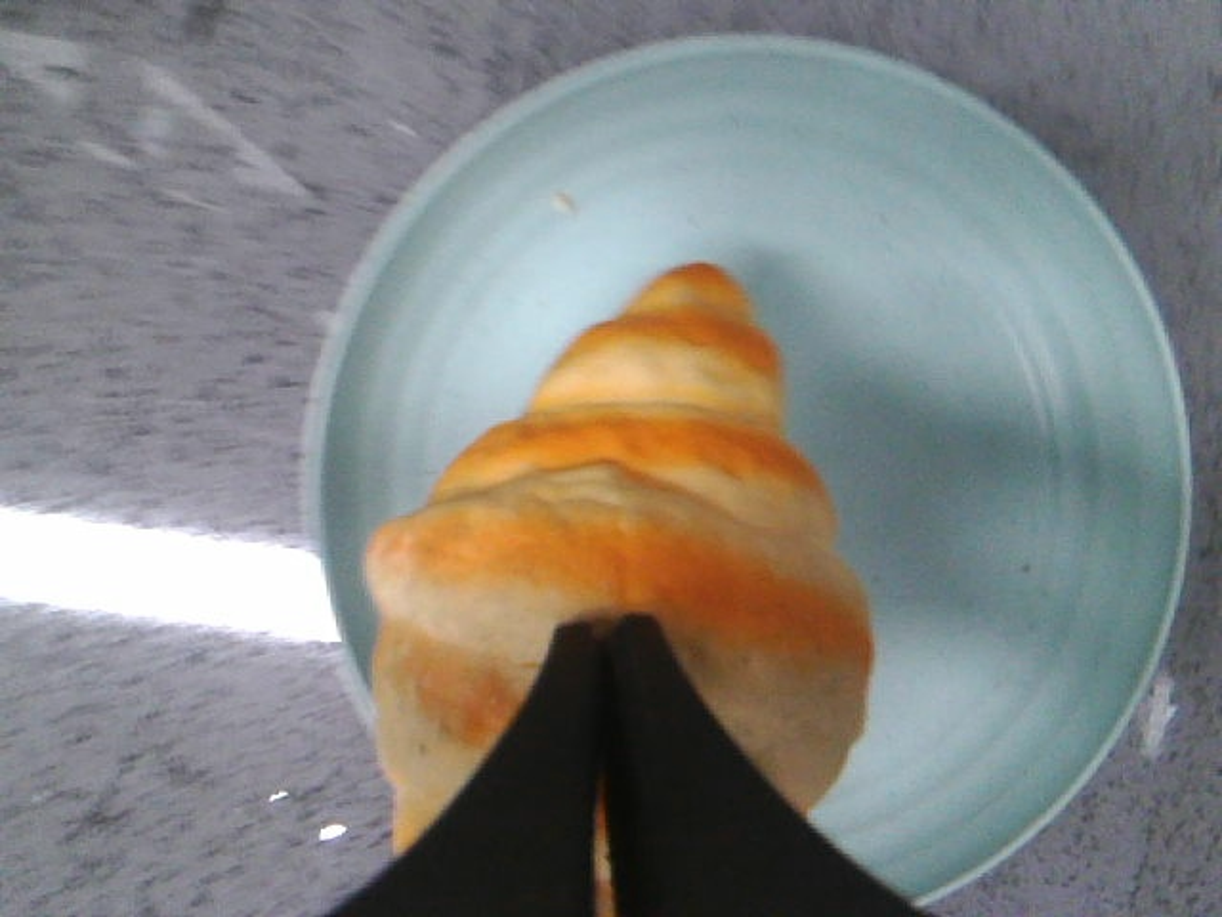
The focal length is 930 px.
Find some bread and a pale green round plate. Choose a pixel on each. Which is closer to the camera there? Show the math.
Bread: at (646, 488), depth ~ 12.9 cm
Pale green round plate: at (986, 405), depth ~ 23.8 cm
Comparison: 12.9 < 23.8
Closer: bread
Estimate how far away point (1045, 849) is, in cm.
25.1
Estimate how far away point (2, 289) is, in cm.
22.1
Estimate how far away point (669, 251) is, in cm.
22.9
